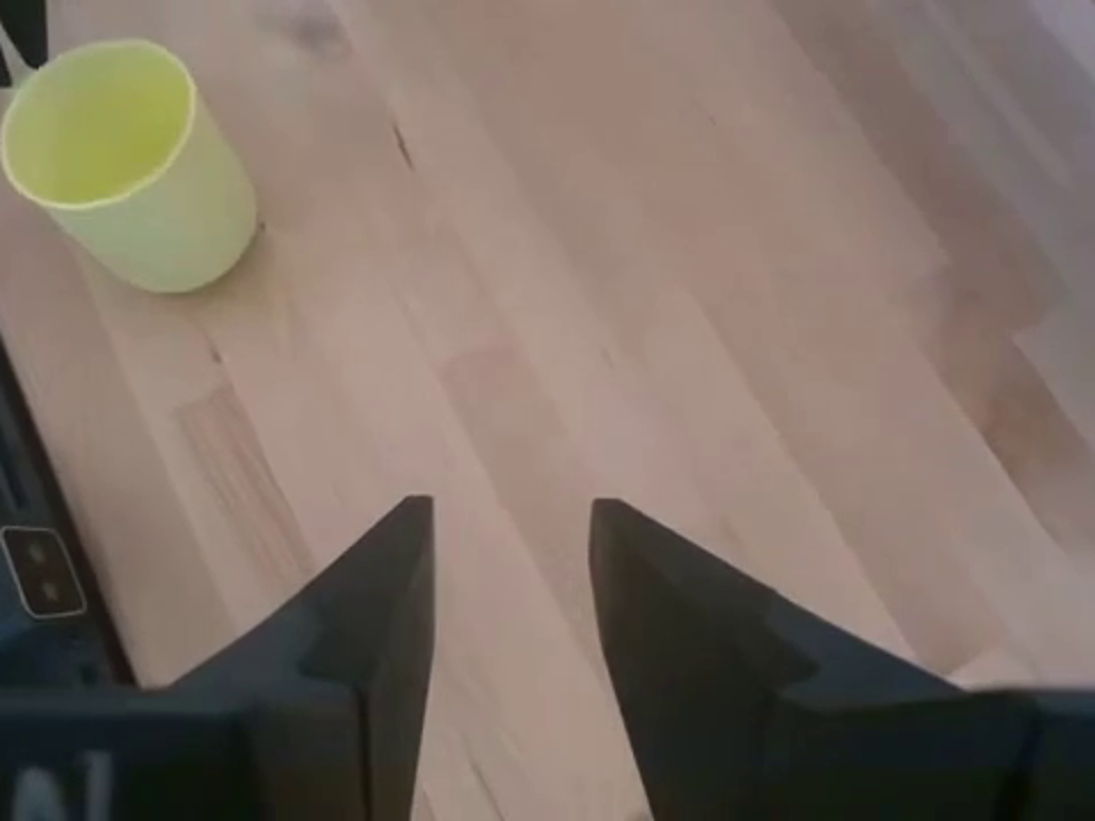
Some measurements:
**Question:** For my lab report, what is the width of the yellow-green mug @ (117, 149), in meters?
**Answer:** ~0.076 meters

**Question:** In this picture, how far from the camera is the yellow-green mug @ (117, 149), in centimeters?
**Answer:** ~35.5 centimeters

